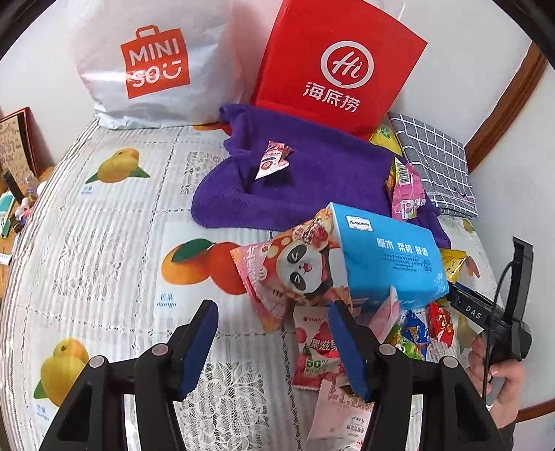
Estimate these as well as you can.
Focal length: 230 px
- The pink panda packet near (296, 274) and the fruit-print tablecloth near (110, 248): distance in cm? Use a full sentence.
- distance from the pink panda packet near (296, 274) to the fruit-print tablecloth near (110, 248) is roughly 17.0 cm
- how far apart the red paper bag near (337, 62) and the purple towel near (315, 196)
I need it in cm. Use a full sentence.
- The actual distance between the red paper bag near (337, 62) and the purple towel near (315, 196) is close to 21.5 cm.
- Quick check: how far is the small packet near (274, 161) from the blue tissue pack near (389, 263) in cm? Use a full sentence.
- A string stretched from the small packet near (274, 161) to the blue tissue pack near (389, 263) would measure 15.9 cm.
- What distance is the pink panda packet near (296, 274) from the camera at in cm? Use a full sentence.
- Seen from the camera, the pink panda packet near (296, 274) lies at a depth of 15.7 cm.
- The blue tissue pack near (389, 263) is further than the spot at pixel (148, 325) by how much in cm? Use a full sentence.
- Relative to the camera, the blue tissue pack near (389, 263) is deeper than the spot at pixel (148, 325) by 3.6 cm.
